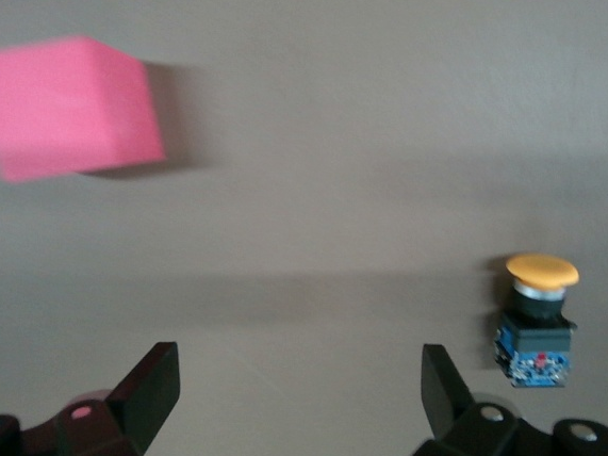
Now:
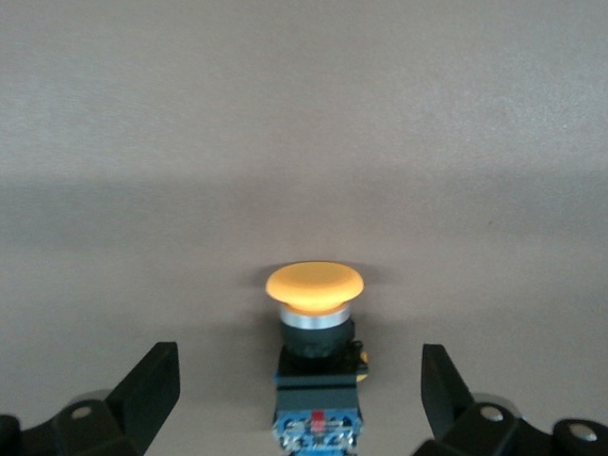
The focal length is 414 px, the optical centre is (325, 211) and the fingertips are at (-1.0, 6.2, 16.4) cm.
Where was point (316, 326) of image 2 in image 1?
[542, 298]
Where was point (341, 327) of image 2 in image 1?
[560, 302]
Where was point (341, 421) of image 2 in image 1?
[556, 360]
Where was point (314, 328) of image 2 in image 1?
[541, 300]
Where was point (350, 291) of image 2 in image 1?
[570, 279]
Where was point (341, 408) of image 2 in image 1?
[557, 351]
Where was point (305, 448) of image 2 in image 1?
[530, 377]
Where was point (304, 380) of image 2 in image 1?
[534, 332]
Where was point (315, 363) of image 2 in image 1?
[540, 321]
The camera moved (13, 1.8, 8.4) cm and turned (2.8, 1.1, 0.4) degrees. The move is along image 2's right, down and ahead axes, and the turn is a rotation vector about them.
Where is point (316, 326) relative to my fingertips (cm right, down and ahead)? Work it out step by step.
Same point in image 1: (542, 298)
Lens distortion: small
With the camera's turn undone = (542, 298) rotated by (-2.8, -1.1, -0.4) degrees = (535, 317)
Disparity in x = 535 - 316 = 219 px
Pixels from centre = 535 - 325 = 210 px
Depth = (focal length * move right - pixels from centre * move ahead) / disparity = (414 * 13 - 210 * 8.4) / 219 = (5382 - 1764) / 219 = 3618 / 219 = 16.5 cm
Right of the camera = (x - centre x) * depth / focal length = (316 - 325) * 16.5 / 414 = -0.4 cm
Down from the camera = (y - centre y) * depth / focal length = (326 - 211) * 16.5 / 414 = 4.6 cm
From the fingertips = (right, down, depth) - fingertips = (-0.4, 4.6, 16.5) - (-1.0, 6.2, 16.4) = (0.6, -1.6, 0.1) cm
Between the fingers? maybe
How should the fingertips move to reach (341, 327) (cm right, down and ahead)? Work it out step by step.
Same point in image 1: (560, 302)
Lens distortion: small
With the camera's turn undone = (560, 302) rotated by (-2.8, -1.1, -0.4) degrees = (553, 321)
Disparity in x = 553 - 341 = 212 px
Pixels from centre = 553 - 325 = 228 px
Depth = (focal length * move right - pixels from centre * move ahead) / disparity = (414 * 13 - 228 * 8.4) / 212 = (5382 - 1915.2) / 212 = 3466.8 / 212 = 16.4 cm
Right of the camera = (x - centre x) * depth / focal length = (341 - 325) * 16.4 / 414 = 0.6 cm
Down from the camera = (y - centre y) * depth / focal length = (327 - 211) * 16.4 / 414 = 4.6 cm
From the fingertips = (right, down, depth) - fingertips = (0.6, 4.6, 16.4) - (-1.0, 6.2, 16.4) = (1.6, -1.6, 0.0) cm
Between the fingers? maybe
